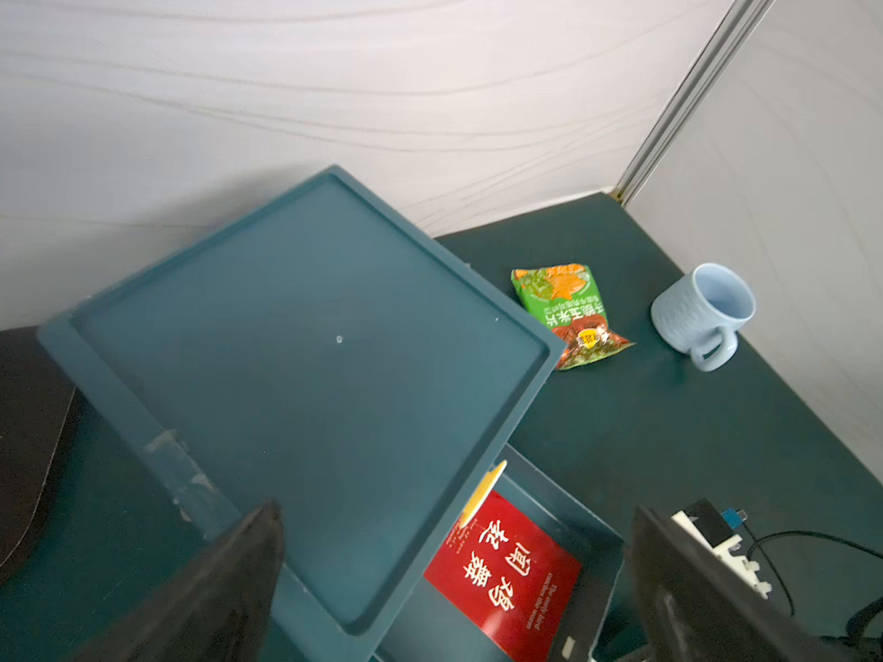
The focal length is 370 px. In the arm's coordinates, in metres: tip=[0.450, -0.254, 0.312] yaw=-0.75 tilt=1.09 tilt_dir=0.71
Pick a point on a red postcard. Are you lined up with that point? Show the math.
Red postcard: pixel (501, 569)
Going straight down, the gripper lands at: (420, 558)
Offset right in the picture ≈ 0.105 m
Offset up in the picture ≈ 0.008 m, ignoring height (the point only appears below the landing spot because of the viewpoint)
Picture right, in the arm's axes = (cos(yaw), sin(yaw)) = (cos(-0.75), sin(-0.75)) = (0.732, -0.682)
Picture up, in the arm's axes = (-sin(yaw), cos(yaw)) = (0.682, 0.732)
Move = offset right · picture right + offset up · picture up = 0.105 · (0.732, -0.682) + 0.008 · (0.682, 0.732) = (0.082, -0.066) m
New position = tip + move = (0.450, -0.254) + (0.082, -0.066) = (0.532, -0.320) m
Length of the move = √(0.082² + (-0.066)²) = 0.105 m
Lined up (within 0.02 m)? 0.105 ≥ 0.02, so no
